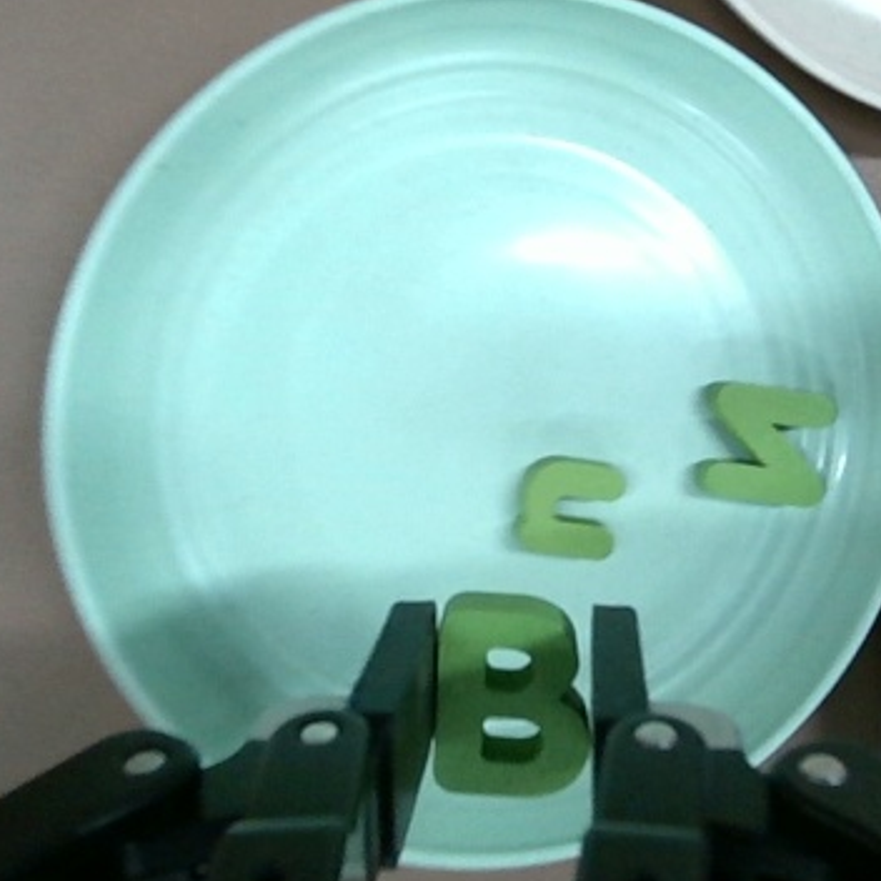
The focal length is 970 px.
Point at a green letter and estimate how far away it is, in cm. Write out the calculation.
Position in the image: (511, 737)
Edges: (511, 596), (511, 794)
Apparent span = 794 − 596 = 198 px
True span ≈ 3.0 cm
Distance from the camera = focal length × true span / apparent span = 970 × 3.0 / 198 = 14.7 cm
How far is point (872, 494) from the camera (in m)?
0.24
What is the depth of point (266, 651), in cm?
21.8
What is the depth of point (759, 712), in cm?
23.1
